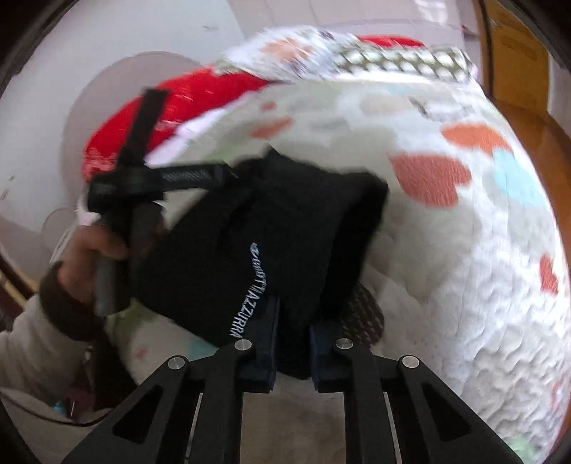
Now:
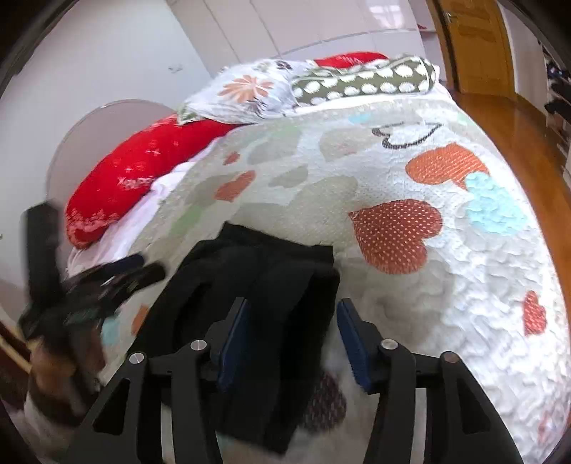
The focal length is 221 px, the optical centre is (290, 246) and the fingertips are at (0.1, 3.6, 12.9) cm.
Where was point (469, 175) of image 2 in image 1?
[496, 150]
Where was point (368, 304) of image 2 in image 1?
[406, 229]
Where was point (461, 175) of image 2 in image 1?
[489, 148]
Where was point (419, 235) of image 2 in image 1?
[451, 184]
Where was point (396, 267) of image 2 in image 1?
[431, 203]
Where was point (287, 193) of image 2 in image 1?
[327, 137]
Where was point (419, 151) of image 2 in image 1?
[453, 123]
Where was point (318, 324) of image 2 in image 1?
[362, 235]
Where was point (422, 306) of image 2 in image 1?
[454, 239]
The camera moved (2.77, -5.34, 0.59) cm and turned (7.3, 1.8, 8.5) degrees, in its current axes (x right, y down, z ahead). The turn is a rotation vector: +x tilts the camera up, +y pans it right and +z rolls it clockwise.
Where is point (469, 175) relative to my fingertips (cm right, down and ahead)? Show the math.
Match in image 1: (496, 150)
Lens distortion: too large to triangulate
Depth by eye ≈ 18.1 cm
Right of the camera ≈ 20.6 cm
Down from the camera ≈ -8.2 cm
From the fingertips = (right, down, depth) - fingertips = (20.6, -8.2, 18.1) - (0.1, 3.6, 12.9) = (20.5, -11.8, 5.2) cm
Between the fingers? no
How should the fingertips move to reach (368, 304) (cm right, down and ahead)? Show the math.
Match in image 1: (406, 229)
Lens distortion: too large to triangulate
Depth by eye ≈ 16.4 cm
Right of the camera ≈ 6.2 cm
Down from the camera ≈ 4.7 cm
From the fingertips = (right, down, depth) - fingertips = (6.2, 4.7, 16.4) - (0.1, 3.6, 12.9) = (6.1, 1.1, 3.5) cm
Between the fingers? no
